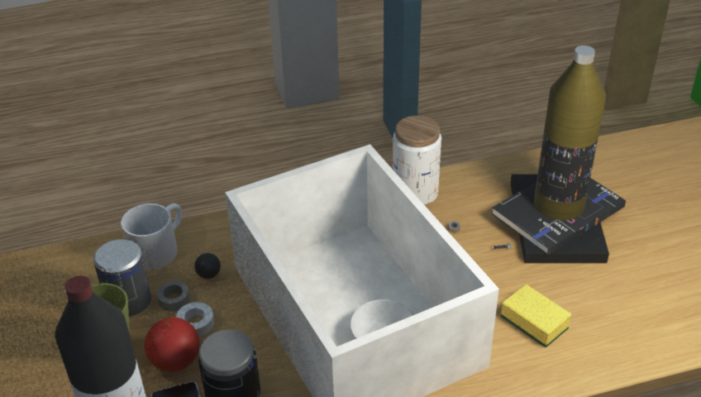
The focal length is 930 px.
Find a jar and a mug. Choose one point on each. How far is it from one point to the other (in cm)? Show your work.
Jar: pixel (418, 155), depth ≈ 160.3 cm
Mug: pixel (150, 222), depth ≈ 161.1 cm
Offset across the image ≈ 48.1 cm
Depth offset = 161.1 - 160.3 = 0.8 cm
Straight-line distance = √(offset across the image² + depth offset²) = √(48.1² + 0.8²) = 48.1 cm
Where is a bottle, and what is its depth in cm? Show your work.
Pixel: (569, 139)
Edge pixels: (545, 128), (598, 137)
Span in the image = √((598 - 545)² + (137 - 128)²) = 54 px
True span ≈ 8.5 cm
Distance = focal length × true span / span in the image = 930 × 8.5 / 54 = 146.4 cm
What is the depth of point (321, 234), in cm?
160.3
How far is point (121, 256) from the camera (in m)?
1.441
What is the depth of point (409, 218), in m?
1.464
